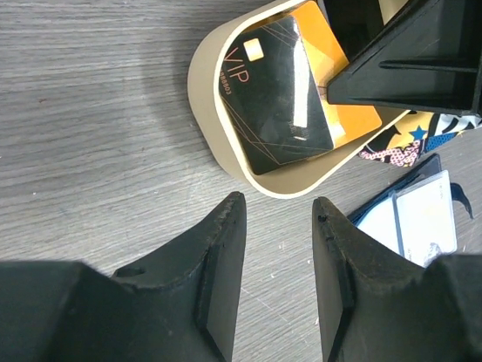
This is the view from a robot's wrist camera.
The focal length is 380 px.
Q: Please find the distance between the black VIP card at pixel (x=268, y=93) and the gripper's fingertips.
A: From the end effector fingertips to the black VIP card at pixel (x=268, y=93) it is 0.087 m.
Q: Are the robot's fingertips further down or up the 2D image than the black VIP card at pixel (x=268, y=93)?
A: In the 2D image, the robot's fingertips appear further down.
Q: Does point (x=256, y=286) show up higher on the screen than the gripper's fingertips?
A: No.
